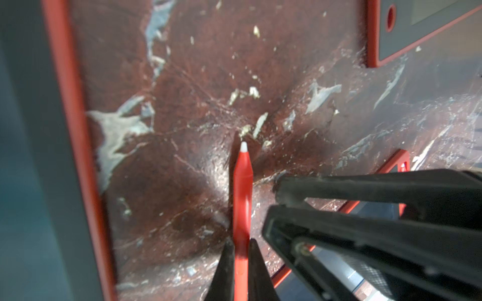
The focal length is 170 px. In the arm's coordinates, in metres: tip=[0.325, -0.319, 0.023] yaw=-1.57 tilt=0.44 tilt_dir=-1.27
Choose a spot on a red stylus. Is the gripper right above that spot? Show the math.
Red stylus: at (242, 192)
Spot straight below the gripper: (237, 239)
Offset right in the picture ≈ 0.000 m
Offset up in the picture ≈ 0.033 m
Picture right, in the arm's axes = (cos(yaw), sin(yaw)) = (cos(-1.57), sin(-1.57)) = (0.001, -1.000)
Picture up, in the arm's axes = (-sin(yaw), cos(yaw)) = (1.000, 0.001)
Move = offset right · picture right + offset up · picture up = 0.000 · (0.001, -1.000) + 0.033 · (1.000, 0.001) = (0.033, 0.000) m
Goal = tip + move = (0.325, -0.319) + (0.033, 0.000) = (0.358, -0.319) m
Distance to move = √(0.033² + 0.000²) = 0.033 m
Lined up (within 0.02 m)? 0.033 ≥ 0.02, so no
